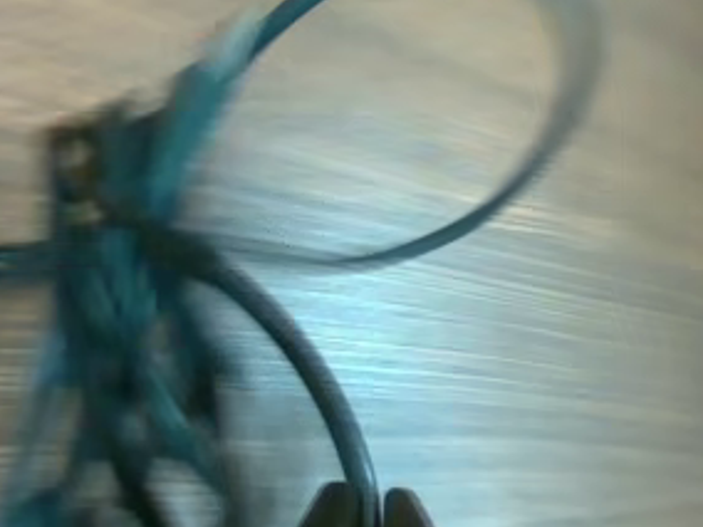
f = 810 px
1. How much distance separates the camera from the spot at pixel (422, 3)?
The depth of the spot at pixel (422, 3) is 287 millimetres.
2. How much distance separates the camera from the spot at pixel (110, 268)?
The depth of the spot at pixel (110, 268) is 223 millimetres.
3. How much distance separates the camera from the spot at pixel (486, 426)?
The depth of the spot at pixel (486, 426) is 325 millimetres.
4. How much distance separates the camera from the spot at pixel (639, 77)?
The depth of the spot at pixel (639, 77) is 376 millimetres.
5. How much distance separates the camera from the spot at pixel (283, 82)?
The depth of the spot at pixel (283, 82) is 253 millimetres.
6. How much distance separates the camera from the spot at pixel (147, 454)?
The depth of the spot at pixel (147, 454) is 234 millimetres.
7. How far is the spot at pixel (699, 293) from where the picture was taken?
The camera sees the spot at pixel (699, 293) at a depth of 425 millimetres.
